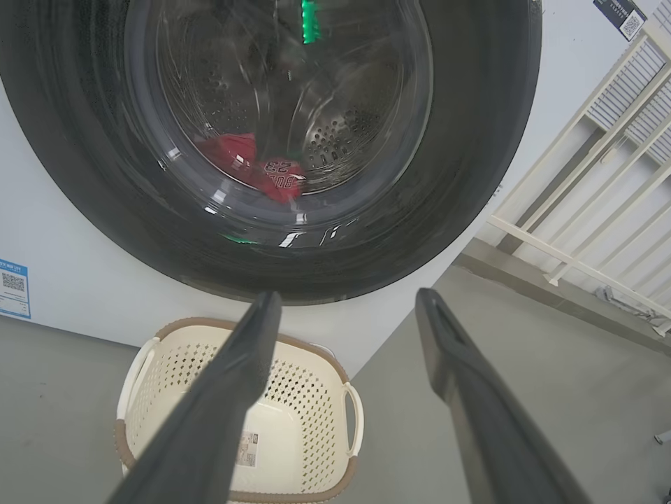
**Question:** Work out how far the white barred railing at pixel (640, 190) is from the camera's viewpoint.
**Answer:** Around 151.1 centimeters.

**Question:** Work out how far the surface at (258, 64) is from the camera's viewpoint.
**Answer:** Around 41.6 centimeters.

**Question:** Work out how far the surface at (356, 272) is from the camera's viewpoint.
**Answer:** Around 44.8 centimeters.

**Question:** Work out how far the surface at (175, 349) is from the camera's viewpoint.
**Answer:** Around 51.4 centimeters.

